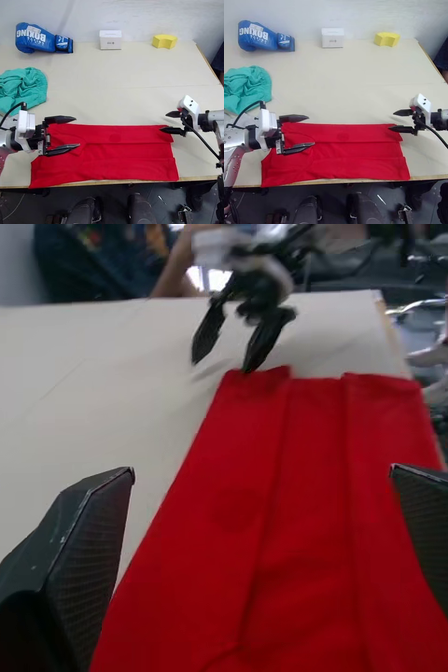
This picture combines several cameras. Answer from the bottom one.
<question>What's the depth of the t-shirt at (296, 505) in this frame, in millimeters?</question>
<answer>Approximately 240 mm.</answer>
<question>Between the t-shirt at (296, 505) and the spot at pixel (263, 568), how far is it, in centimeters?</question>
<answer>Looks like 5.3 cm.</answer>
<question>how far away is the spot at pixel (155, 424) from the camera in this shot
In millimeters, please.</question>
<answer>Looks like 334 mm.</answer>
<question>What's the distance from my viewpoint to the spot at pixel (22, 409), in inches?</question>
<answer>Around 14.9 in.</answer>
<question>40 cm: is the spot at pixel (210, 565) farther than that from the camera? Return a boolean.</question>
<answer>false</answer>
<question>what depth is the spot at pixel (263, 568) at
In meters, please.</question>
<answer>0.203 m, roughly.</answer>
